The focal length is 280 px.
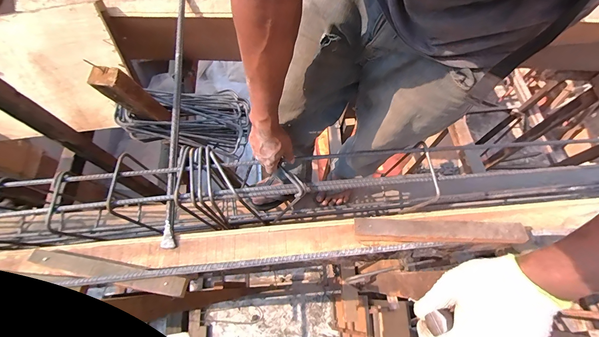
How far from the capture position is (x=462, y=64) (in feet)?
1.32

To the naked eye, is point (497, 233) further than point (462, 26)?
Yes

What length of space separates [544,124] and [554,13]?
5.865 ft

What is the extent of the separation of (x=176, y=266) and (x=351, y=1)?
58.7cm

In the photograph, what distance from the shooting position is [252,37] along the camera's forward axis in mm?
364

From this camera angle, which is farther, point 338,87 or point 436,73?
point 338,87

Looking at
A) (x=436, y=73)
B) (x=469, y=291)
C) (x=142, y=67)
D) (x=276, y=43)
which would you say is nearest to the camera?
(x=469, y=291)

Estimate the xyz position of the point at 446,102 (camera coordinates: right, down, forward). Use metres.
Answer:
(0.250, -0.112, 0.478)

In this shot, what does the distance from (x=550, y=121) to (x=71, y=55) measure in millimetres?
2319

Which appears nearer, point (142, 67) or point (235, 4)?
point (235, 4)

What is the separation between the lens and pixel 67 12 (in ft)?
2.71

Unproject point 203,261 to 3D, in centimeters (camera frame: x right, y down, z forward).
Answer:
(-20.6, 20.0, 59.9)

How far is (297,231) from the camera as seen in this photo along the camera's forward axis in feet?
2.05

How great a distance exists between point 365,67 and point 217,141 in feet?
1.87

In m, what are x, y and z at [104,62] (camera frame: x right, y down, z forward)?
(-0.641, -0.347, 0.917)

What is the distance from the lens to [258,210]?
910mm

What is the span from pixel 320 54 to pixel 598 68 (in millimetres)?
1553

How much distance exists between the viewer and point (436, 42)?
0.39 metres

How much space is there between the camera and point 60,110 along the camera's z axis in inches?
40.00

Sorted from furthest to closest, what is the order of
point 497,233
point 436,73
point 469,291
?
point 497,233 → point 436,73 → point 469,291

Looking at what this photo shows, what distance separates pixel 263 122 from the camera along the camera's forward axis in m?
0.49

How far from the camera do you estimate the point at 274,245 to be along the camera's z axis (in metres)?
0.61

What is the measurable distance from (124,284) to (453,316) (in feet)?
1.90
